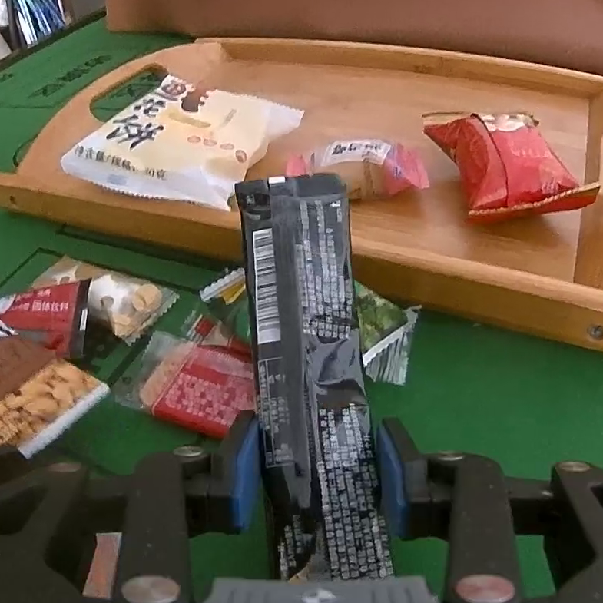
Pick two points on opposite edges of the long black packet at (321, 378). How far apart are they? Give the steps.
Physical span ≈ 2.7 cm
Edge pixels: (258, 386), (363, 373)
Apparent span = √((363 - 258)² + (386 - 373)²) = 106 px
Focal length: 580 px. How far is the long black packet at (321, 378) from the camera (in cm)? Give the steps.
Distance from the camera = focal length · physical span / apparent span = 580 · 2.7 / 106 = 14.8 cm
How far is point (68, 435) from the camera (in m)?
0.20
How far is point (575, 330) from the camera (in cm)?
20.1
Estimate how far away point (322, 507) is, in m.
0.13
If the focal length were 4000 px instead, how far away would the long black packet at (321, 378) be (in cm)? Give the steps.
Distance from the camera = focal length · physical span / apparent span = 4000 · 2.7 / 106 = 101.9 cm
